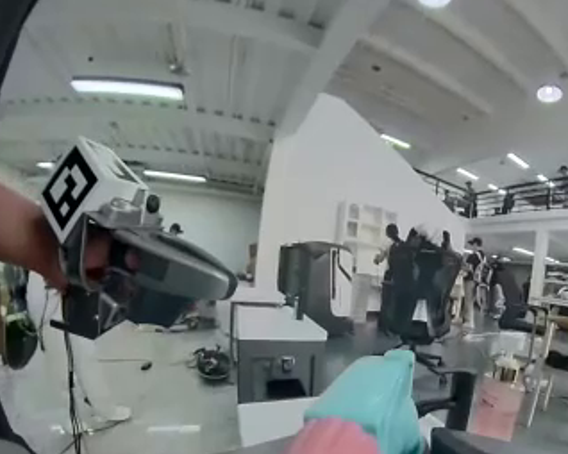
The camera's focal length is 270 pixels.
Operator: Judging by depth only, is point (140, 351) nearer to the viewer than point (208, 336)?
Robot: Yep
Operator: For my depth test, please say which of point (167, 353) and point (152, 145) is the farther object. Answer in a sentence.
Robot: That would be point (152, 145).
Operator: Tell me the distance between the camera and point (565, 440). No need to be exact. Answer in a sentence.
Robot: The depth is 2 feet.
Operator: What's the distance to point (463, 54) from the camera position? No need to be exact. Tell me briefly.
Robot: Close to 15 feet.
